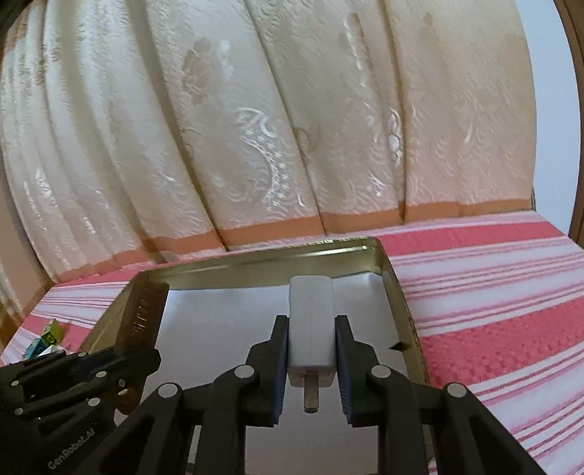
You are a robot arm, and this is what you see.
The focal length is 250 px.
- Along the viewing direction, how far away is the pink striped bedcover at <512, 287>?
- 17.8 cm.
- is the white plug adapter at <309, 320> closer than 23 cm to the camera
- Yes.
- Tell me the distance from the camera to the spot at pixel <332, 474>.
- 9.3 cm.
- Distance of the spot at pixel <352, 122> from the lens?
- 27.6 cm.
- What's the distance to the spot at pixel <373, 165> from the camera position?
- 29.9 cm.
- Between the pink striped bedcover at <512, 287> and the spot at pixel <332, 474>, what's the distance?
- 23.5 cm.
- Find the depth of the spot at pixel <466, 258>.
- 23.9 cm.
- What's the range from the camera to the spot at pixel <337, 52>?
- 22.9 cm.
